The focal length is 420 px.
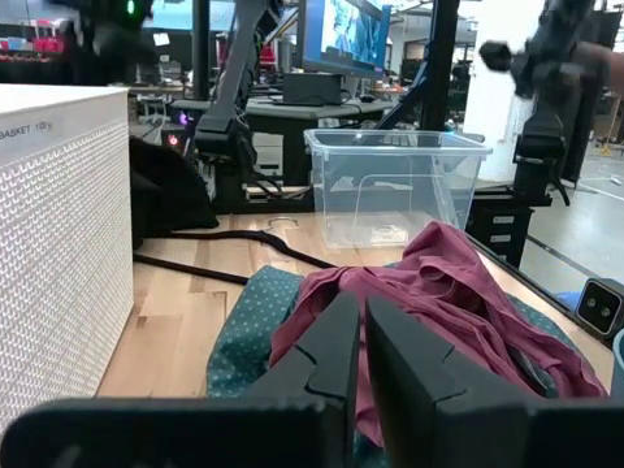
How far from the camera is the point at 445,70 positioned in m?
0.725

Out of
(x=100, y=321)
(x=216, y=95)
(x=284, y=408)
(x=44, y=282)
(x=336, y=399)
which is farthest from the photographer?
(x=216, y=95)

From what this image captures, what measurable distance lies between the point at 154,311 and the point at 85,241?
15.7cm

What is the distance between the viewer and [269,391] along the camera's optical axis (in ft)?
0.197

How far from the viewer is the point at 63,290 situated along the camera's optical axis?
260 mm

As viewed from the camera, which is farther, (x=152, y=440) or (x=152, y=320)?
(x=152, y=320)

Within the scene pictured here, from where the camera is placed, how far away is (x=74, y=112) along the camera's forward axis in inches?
10.89

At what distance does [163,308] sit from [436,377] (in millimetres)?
414

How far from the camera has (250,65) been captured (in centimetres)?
69.1

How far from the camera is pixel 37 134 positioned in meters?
0.223

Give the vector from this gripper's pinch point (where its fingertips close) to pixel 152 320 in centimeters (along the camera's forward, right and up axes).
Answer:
(31.0, -17.0, -6.6)

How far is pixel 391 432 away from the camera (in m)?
0.082

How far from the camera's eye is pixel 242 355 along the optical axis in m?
0.294

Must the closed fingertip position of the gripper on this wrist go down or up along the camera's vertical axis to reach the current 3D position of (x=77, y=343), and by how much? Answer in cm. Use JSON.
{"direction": "down", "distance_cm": 5.3}

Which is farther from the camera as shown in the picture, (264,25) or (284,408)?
(264,25)

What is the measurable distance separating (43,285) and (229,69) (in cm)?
53.6

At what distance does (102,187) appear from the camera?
330 millimetres

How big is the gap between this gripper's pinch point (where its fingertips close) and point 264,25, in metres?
0.692

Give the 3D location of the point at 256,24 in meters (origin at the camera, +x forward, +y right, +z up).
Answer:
(0.675, -0.088, 0.336)

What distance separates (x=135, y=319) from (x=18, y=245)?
231 millimetres

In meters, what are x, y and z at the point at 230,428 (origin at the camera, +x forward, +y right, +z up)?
(0.036, -0.007, -0.016)

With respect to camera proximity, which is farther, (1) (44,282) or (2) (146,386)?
(2) (146,386)

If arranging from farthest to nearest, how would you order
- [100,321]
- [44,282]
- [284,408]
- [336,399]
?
1. [100,321]
2. [44,282]
3. [336,399]
4. [284,408]

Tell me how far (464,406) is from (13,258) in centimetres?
21.7

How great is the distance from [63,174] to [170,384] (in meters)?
0.179

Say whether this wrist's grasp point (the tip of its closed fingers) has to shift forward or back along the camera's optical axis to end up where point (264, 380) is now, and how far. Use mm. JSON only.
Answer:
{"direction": "back", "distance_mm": 46}

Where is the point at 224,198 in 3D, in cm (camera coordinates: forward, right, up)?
(73.7, -15.2, 6.2)
